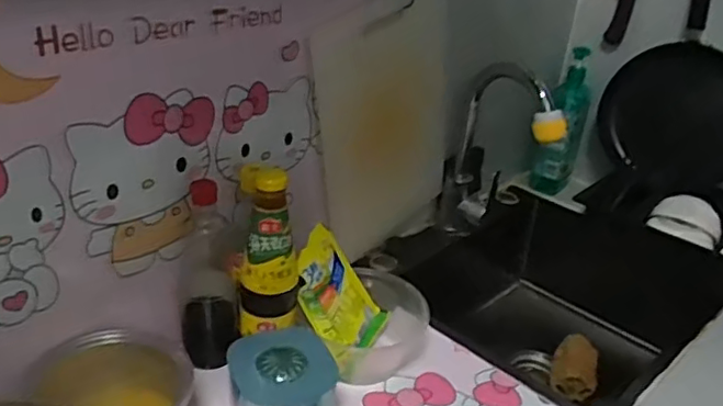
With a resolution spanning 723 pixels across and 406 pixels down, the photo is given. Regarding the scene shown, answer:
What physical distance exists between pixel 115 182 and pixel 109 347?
177 millimetres

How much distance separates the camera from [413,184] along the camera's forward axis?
3.551 feet

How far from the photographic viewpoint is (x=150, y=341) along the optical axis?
720 mm

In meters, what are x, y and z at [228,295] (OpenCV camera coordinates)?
(-0.161, 0.112, 0.807)

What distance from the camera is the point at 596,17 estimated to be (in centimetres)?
120.6

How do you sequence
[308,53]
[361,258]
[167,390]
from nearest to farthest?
[167,390]
[308,53]
[361,258]

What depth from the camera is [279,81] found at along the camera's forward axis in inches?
31.53

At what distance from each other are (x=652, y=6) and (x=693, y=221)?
36.2 centimetres

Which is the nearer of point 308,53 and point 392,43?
point 308,53

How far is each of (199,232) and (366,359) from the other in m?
0.260

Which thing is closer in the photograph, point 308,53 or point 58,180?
point 58,180

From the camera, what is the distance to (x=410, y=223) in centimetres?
111.7

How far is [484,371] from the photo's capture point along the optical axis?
2.822ft

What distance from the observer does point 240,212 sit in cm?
81.8

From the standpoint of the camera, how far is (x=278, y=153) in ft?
2.764

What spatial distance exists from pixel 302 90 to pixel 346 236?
26.6 centimetres

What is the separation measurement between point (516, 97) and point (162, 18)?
0.764 meters

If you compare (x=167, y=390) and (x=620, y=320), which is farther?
(x=620, y=320)

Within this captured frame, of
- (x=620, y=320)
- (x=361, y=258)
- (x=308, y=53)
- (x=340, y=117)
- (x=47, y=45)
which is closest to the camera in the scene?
(x=47, y=45)

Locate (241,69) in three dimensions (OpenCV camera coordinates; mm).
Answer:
(-136, -151, 753)

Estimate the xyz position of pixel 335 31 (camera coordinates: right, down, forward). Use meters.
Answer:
(-0.033, -0.213, 0.825)

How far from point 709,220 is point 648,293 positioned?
0.154 m

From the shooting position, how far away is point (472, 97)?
41.00 inches
